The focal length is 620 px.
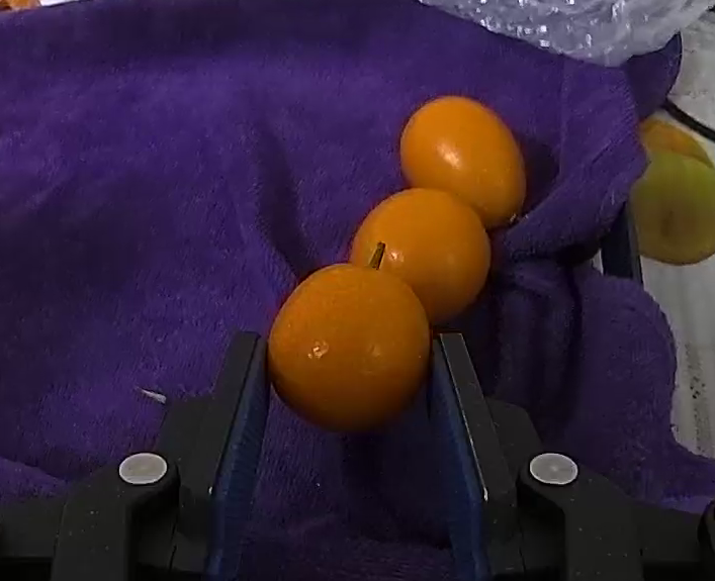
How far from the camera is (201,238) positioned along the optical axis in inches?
7.41

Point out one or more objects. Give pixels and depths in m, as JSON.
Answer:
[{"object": "towel", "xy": [131, 230], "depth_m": 0.196}]

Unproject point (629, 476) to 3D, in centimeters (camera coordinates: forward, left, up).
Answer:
(9.9, -4.7, -3.4)

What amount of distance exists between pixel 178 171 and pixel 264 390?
123mm

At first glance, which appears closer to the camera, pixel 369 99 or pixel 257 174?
pixel 257 174

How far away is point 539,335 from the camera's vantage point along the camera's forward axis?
0.478 feet

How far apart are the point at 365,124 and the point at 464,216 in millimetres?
79

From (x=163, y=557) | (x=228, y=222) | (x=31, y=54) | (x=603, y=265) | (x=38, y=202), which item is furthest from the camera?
(x=31, y=54)

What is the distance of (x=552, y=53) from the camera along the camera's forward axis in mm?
176

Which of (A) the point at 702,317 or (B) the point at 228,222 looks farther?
(B) the point at 228,222

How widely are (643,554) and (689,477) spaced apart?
0.04m

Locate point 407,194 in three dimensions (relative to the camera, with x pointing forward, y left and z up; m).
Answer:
(0.151, -0.012, 0.023)

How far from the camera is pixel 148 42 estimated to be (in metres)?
0.25

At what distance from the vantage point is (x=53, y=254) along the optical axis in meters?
0.20

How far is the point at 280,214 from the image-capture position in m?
0.19

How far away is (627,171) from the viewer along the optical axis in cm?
13.9

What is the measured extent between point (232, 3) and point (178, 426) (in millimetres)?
198

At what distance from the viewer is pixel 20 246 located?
0.654 feet
